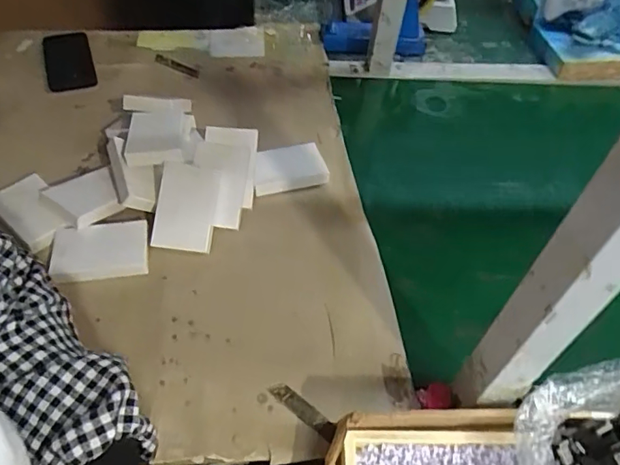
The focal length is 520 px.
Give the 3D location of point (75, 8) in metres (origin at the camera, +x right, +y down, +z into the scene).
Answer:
(-0.558, -0.533, 1.238)

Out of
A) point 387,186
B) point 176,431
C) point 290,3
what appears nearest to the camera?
point 176,431

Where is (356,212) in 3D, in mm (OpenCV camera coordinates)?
(66, -28, 737)

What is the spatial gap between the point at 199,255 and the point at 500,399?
0.39 meters

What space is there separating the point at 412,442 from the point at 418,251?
28.2 cm

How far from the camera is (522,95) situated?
109.3 centimetres

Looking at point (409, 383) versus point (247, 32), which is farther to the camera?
point (247, 32)

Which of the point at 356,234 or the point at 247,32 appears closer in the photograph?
the point at 356,234

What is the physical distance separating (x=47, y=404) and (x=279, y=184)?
483mm

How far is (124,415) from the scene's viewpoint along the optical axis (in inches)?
12.59

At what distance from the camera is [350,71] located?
1001mm

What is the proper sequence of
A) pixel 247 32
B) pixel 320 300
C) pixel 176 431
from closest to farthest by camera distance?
pixel 176 431, pixel 320 300, pixel 247 32

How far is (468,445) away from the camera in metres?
0.51

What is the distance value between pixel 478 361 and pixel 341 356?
16.1 cm

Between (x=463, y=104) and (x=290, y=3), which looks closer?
(x=463, y=104)

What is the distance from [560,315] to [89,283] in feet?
1.67

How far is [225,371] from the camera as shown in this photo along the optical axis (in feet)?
1.89

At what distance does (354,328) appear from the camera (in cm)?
61.8

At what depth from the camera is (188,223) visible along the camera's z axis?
67.8cm

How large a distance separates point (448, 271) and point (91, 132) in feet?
1.89

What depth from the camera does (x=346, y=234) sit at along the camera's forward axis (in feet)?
2.31

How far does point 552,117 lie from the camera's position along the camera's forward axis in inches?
41.07

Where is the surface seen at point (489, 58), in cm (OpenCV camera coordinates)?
(37.3, -36.1, 107.9)
